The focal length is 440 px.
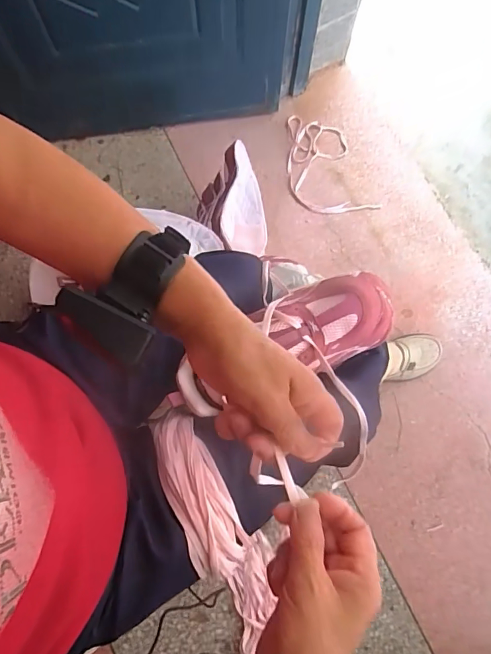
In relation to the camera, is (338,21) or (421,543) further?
(338,21)

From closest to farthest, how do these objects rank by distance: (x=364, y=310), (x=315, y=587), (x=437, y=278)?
(x=315, y=587) → (x=364, y=310) → (x=437, y=278)

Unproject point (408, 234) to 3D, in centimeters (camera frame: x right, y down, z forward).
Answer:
(37.5, -21.2, 106.4)

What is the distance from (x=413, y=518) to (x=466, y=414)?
24.4 cm

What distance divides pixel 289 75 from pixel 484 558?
113.9cm

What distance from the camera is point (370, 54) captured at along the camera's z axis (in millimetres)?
1267

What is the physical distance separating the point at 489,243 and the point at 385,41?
0.64 metres

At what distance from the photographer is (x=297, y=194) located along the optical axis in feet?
3.52

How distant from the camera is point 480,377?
38.61 inches

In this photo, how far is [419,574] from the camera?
0.85 metres

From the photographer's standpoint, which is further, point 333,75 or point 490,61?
point 490,61

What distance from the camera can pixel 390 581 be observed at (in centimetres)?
85.6

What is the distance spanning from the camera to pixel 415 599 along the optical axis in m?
0.85

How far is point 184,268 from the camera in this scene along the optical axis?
289 millimetres

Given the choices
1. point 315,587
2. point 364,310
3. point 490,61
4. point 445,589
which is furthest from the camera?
point 490,61

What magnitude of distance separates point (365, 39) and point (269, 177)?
20.37 inches

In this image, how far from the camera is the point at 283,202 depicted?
3.479ft

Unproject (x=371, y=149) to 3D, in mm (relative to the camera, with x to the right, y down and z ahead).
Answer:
(308, -435, 1138)

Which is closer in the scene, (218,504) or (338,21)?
(218,504)

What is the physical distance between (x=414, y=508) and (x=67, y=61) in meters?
1.18

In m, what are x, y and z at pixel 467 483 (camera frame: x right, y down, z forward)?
(0.452, 0.322, 0.918)

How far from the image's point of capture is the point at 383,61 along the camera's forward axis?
1292 mm

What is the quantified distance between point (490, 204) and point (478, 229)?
0.307ft
